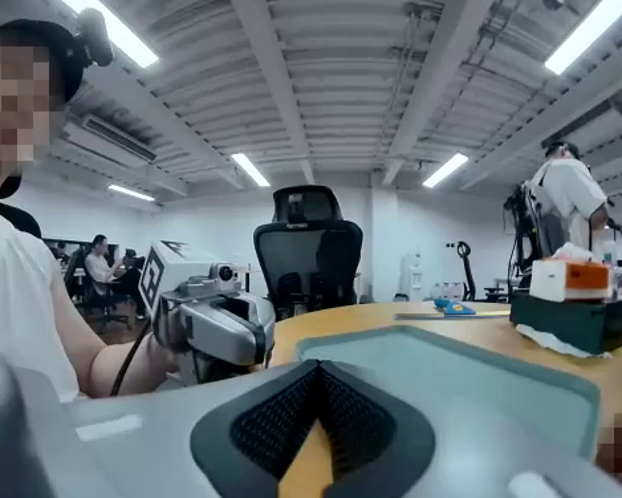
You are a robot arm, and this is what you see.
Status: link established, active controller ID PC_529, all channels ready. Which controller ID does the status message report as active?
PC_529

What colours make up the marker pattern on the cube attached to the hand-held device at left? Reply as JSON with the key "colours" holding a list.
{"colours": ["black", "white"]}

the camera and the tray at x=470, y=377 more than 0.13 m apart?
yes

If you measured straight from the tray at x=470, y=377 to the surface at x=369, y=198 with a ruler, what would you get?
about 4.32 m

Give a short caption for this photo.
Hand-held grippers at an office table

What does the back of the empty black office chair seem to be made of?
Black mesh

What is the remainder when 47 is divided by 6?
5

